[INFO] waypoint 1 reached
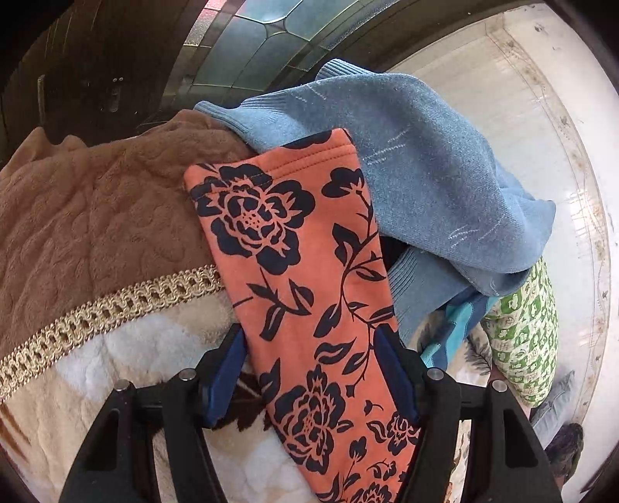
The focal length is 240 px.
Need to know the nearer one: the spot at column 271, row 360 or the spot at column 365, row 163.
The spot at column 271, row 360 is nearer the lens.
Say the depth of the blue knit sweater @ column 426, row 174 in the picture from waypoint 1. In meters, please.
0.15 metres, roughly.
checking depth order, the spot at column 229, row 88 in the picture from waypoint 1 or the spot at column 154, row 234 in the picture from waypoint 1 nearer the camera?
It looks like the spot at column 154, row 234 in the picture from waypoint 1 is nearer.
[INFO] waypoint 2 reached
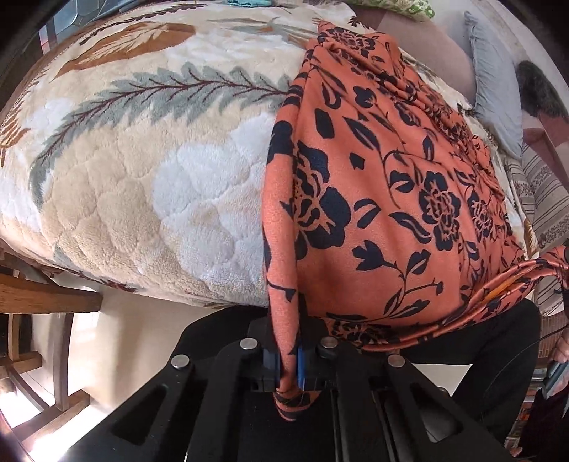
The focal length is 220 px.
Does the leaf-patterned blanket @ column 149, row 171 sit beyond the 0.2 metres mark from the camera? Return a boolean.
False
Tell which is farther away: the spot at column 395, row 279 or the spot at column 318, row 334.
Looks like the spot at column 395, row 279.
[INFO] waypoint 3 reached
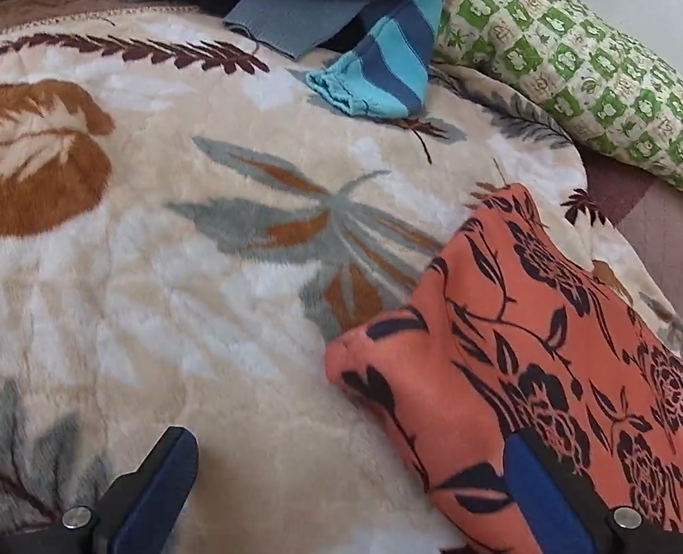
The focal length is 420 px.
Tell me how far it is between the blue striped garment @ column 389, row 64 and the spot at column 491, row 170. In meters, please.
Roughly 0.15 metres in a straight line.
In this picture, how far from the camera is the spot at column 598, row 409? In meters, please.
About 0.19 metres.
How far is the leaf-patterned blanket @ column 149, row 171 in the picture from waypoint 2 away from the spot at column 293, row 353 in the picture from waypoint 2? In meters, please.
Roughly 0.11 metres in a straight line.
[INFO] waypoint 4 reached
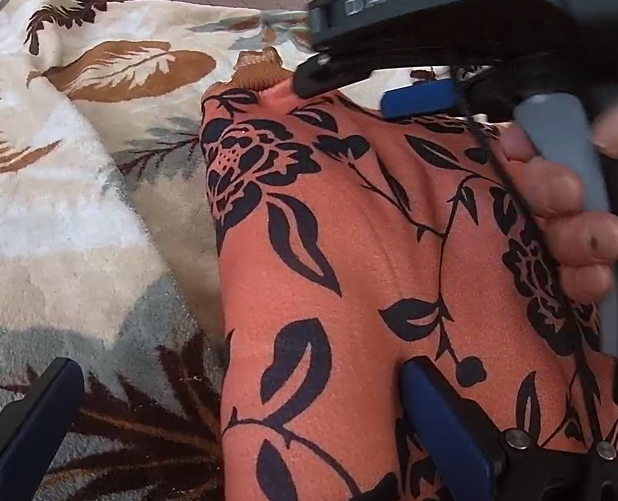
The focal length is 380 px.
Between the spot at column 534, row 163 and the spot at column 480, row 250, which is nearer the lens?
The spot at column 534, row 163, it seems.
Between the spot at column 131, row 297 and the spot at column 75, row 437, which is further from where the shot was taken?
The spot at column 131, row 297 lies farther out.
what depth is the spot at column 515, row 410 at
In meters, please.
0.11 metres from the camera.
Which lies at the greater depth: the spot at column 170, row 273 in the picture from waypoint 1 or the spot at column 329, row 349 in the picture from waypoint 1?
The spot at column 329, row 349 in the picture from waypoint 1 is further.
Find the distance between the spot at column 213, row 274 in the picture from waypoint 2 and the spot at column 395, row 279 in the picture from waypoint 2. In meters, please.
My estimate is 0.11 metres.
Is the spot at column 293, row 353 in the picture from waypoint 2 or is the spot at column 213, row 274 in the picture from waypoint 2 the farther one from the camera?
Looks like the spot at column 213, row 274 in the picture from waypoint 2.
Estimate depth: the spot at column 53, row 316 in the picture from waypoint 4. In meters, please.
0.12 metres or so.
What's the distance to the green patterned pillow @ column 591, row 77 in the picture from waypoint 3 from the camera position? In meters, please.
Around 0.39 metres.
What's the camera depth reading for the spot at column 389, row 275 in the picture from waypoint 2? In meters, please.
0.13 metres.
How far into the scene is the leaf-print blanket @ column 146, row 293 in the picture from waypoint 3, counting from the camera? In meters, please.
I'd say 0.14 metres.
